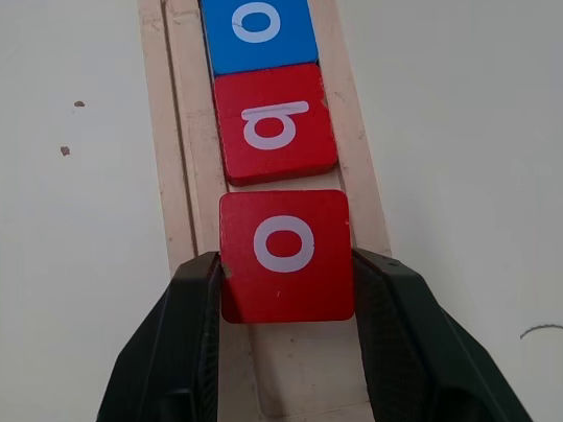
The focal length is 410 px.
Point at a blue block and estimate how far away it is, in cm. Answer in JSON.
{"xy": [259, 42], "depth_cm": 11.2}
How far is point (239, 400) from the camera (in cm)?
10.6
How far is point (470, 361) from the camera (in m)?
0.062
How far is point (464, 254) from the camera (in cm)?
12.3
